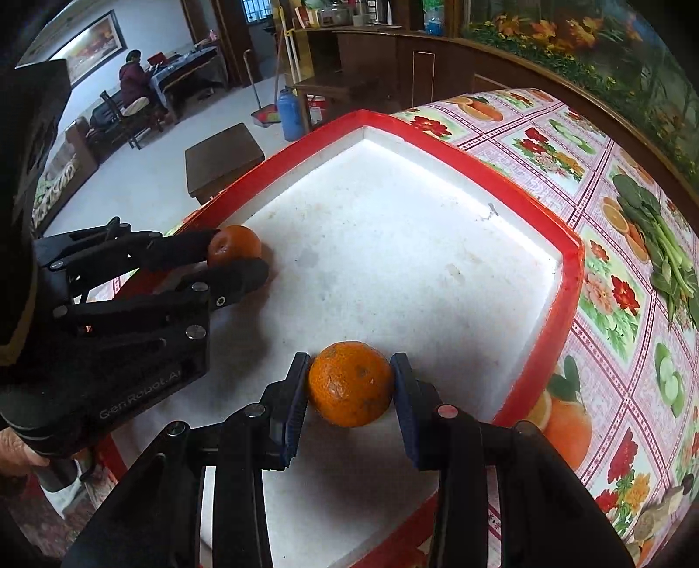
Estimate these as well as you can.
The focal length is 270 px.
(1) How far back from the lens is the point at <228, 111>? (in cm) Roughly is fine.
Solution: 207 cm
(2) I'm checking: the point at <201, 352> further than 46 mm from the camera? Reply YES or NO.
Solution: YES
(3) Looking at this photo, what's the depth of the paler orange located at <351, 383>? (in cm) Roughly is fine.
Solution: 9 cm
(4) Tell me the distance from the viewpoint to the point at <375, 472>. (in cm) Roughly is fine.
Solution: 10 cm
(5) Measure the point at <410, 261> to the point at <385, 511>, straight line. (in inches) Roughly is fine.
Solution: 5 in
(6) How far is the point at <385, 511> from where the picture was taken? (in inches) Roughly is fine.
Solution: 4 in
